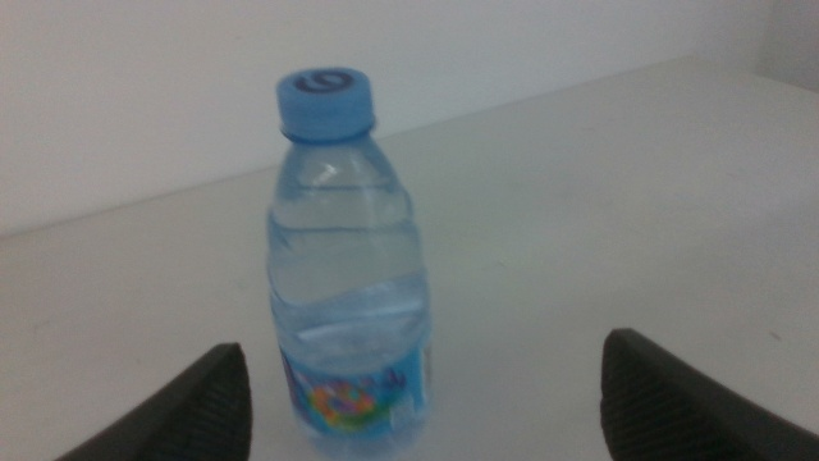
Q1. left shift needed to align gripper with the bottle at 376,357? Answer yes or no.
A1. yes

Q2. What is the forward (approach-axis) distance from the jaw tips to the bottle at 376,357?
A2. approx. 4 in

